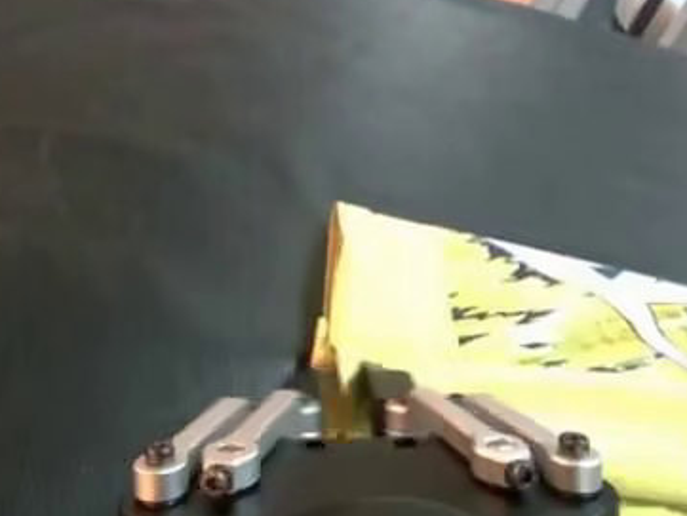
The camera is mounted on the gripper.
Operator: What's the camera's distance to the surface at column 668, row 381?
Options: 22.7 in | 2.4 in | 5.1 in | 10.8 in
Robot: 10.8 in
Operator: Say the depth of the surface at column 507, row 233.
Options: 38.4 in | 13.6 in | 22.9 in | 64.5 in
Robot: 13.6 in
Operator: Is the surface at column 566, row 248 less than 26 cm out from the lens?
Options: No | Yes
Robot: No
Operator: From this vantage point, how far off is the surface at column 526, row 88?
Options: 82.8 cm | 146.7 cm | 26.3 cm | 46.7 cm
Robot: 46.7 cm
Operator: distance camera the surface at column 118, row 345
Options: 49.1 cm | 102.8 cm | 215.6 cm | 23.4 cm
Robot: 23.4 cm
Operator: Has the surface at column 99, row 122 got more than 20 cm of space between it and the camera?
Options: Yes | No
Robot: Yes
